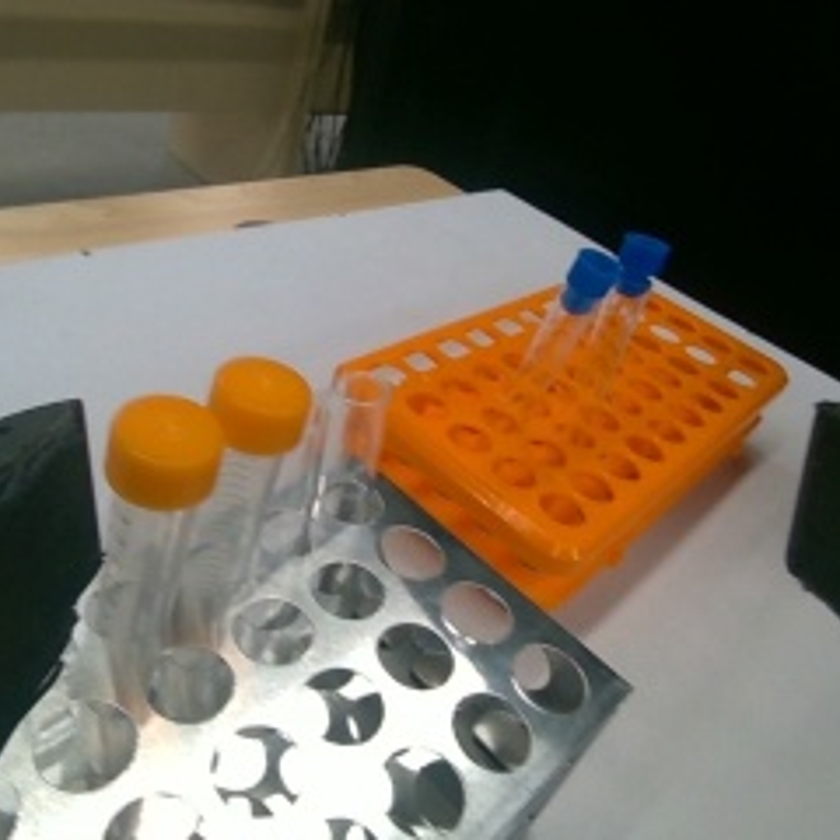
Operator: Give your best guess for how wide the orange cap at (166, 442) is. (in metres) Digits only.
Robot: 0.020
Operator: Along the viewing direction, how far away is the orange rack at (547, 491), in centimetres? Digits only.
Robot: 28.2
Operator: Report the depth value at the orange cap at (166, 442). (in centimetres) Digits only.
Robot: 13.6
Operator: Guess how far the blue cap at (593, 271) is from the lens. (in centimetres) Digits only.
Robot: 25.7
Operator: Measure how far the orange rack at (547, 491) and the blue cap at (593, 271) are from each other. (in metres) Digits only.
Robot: 0.081
